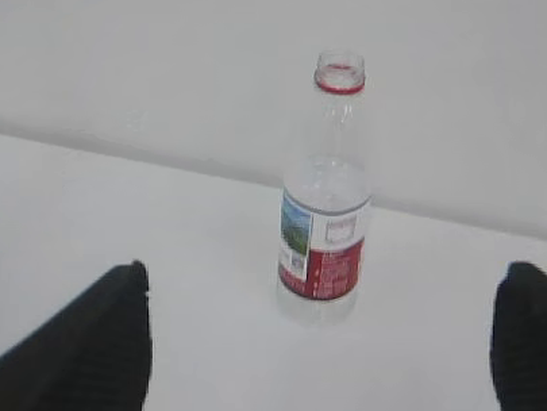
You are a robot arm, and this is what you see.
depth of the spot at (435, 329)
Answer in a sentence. Looking through the camera, the spot at (435, 329) is about 0.501 metres away.
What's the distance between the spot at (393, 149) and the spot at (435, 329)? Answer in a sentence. distance from the spot at (393, 149) to the spot at (435, 329) is roughly 0.167 metres
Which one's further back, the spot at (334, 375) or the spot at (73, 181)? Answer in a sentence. Of the spot at (334, 375) and the spot at (73, 181), the more remote from the camera is the spot at (73, 181).
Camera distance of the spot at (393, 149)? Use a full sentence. The distance between the camera and the spot at (393, 149) comes out to 0.586 metres.
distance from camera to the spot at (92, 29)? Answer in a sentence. Measured from the camera, the spot at (92, 29) is 0.593 metres away.
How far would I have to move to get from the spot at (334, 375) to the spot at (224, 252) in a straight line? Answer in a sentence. distance from the spot at (334, 375) to the spot at (224, 252) is roughly 0.145 metres
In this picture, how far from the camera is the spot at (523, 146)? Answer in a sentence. From the lens, the spot at (523, 146) is about 0.543 metres away.
